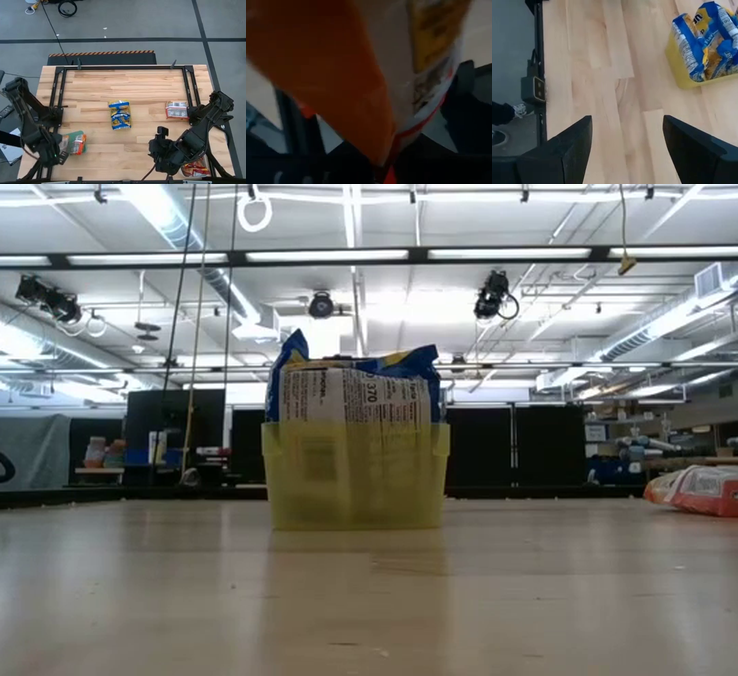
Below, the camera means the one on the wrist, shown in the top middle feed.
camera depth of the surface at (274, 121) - 313 mm
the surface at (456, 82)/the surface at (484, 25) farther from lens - the surface at (456, 82)
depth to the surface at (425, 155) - 56 mm
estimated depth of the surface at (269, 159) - 34 mm
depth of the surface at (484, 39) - 223 mm
